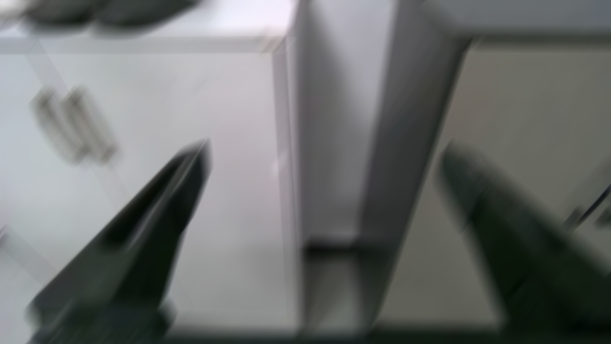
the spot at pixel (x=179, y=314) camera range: 29.4 inches
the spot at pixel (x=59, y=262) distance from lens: 22.7 inches
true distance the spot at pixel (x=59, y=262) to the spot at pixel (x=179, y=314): 11.5 inches
